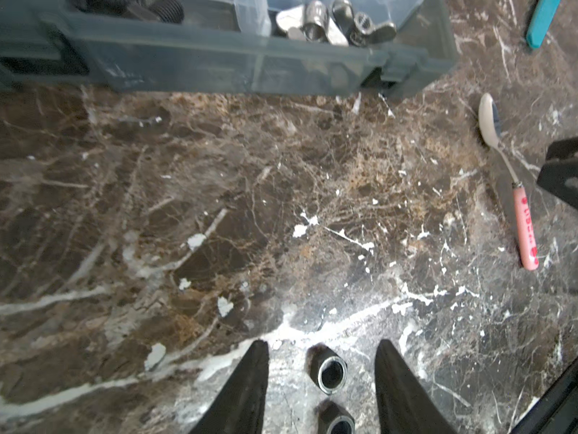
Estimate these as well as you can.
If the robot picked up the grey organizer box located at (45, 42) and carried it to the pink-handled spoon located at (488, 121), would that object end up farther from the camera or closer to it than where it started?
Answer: Farther.
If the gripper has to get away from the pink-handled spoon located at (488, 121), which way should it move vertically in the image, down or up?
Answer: Down.
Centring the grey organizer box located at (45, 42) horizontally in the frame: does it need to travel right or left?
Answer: Right.
